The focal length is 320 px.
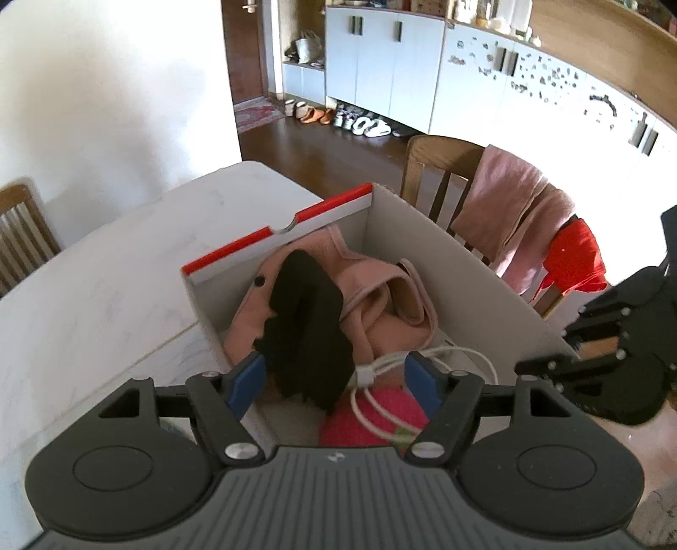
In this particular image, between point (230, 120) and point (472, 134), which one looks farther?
point (472, 134)

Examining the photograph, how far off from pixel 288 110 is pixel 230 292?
258.1 centimetres

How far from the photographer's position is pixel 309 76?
231.6 cm

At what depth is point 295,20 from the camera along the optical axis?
84.49 inches

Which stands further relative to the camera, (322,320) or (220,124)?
(220,124)

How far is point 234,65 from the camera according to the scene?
7.629 ft

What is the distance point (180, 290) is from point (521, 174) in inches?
23.73

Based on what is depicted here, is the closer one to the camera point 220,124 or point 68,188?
point 68,188

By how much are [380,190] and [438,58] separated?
5.780ft

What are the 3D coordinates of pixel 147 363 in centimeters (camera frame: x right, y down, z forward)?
(-21.0, 9.2, 30.3)

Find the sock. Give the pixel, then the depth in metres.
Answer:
(309, 322), 0.249 metres

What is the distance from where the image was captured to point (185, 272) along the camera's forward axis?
9.65 inches

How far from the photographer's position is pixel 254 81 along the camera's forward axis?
8.450ft

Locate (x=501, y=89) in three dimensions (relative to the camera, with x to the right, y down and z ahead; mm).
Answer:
(900, -1038, 1302)

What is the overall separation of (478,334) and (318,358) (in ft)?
0.523

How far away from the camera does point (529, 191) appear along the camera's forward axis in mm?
494

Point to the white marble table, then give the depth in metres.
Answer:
(106, 296), 0.356 metres

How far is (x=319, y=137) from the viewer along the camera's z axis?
2.174 metres

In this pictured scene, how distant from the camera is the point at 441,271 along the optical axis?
11.51 inches
